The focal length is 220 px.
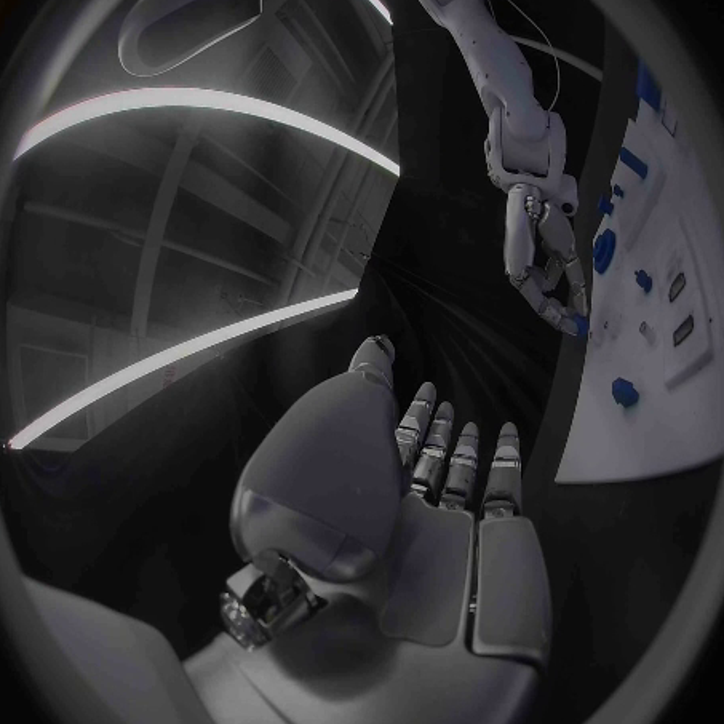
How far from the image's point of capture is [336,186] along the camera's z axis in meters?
2.309

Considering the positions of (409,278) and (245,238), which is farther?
(245,238)

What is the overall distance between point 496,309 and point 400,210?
0.853 metres

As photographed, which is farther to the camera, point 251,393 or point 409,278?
point 409,278

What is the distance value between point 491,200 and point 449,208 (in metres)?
0.270

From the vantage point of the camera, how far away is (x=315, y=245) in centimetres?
245.1

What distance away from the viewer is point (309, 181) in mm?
2179

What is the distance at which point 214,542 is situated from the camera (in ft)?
1.426

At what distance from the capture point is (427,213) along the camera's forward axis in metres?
1.281

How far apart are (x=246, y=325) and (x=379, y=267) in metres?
1.010

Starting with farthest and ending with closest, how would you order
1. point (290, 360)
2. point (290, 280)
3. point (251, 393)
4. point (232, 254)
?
point (290, 280) > point (232, 254) > point (290, 360) > point (251, 393)

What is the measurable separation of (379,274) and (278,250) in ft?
4.770

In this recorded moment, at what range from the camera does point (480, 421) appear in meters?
0.873

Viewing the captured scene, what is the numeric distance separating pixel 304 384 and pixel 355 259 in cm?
269.7

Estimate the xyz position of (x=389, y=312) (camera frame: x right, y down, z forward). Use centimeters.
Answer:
(16.3, -23.7, 129.6)

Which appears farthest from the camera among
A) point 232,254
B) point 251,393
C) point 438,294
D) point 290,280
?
point 290,280

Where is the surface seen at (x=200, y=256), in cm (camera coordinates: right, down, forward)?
(-146.2, -76.6, 158.5)

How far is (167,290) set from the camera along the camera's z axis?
1.466 metres

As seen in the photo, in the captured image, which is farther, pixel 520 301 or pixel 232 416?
pixel 520 301

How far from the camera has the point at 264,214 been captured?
1905 mm

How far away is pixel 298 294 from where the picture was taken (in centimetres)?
259.4

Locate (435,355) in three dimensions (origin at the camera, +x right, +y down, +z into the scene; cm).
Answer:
(37.5, -2.6, 108.6)

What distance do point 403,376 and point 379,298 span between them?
0.486 m
